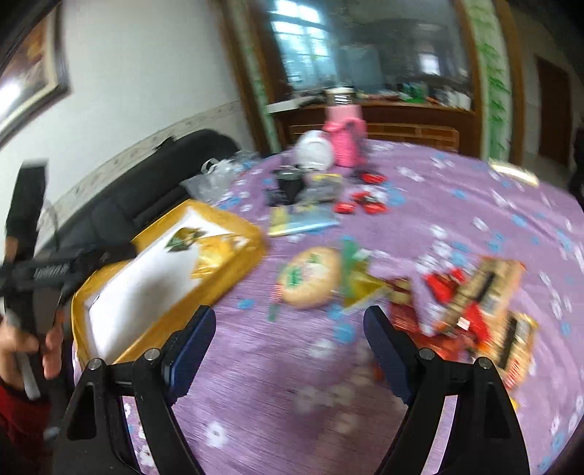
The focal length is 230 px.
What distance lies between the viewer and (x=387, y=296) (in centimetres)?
20.9

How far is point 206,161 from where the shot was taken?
3.999ft

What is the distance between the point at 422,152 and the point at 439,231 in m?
0.307

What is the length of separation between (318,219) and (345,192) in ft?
0.304

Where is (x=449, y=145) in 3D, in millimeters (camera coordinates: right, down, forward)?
(771, -492, 800)

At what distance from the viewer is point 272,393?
0.167 meters

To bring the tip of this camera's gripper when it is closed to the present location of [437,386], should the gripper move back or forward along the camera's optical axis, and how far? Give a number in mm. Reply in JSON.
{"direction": "back", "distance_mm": 78}

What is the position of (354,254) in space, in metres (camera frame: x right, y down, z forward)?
(0.067, 0.007, 0.225)

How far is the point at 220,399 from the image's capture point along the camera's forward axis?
0.167 m

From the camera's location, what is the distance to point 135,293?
29.8 centimetres

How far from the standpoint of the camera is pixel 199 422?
14.8 cm

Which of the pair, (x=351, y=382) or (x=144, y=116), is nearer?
(x=351, y=382)

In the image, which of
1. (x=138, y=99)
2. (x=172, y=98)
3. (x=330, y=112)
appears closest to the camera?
(x=330, y=112)

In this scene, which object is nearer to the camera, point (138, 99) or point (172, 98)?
point (138, 99)

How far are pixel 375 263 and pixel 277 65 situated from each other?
4.970 ft

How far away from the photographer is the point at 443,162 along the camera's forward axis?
0.398 meters

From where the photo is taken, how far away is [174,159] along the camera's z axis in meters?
1.101

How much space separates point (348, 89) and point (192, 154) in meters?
1.080

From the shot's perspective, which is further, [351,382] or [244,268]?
[244,268]

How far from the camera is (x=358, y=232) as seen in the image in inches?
11.92

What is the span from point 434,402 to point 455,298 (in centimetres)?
17.1

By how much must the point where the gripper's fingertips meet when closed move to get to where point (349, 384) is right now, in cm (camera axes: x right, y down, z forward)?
(5.0, 7.9, 2.9)

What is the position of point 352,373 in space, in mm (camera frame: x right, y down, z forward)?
(54, 109, 166)

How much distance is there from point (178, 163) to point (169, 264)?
1024 mm

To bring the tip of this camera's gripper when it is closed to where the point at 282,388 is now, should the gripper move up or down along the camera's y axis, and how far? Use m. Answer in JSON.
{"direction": "down", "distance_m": 0.087}

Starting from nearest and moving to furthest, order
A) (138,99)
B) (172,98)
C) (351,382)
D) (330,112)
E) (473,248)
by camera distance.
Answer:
(351,382)
(473,248)
(330,112)
(138,99)
(172,98)

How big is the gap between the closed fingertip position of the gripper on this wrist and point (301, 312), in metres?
0.105
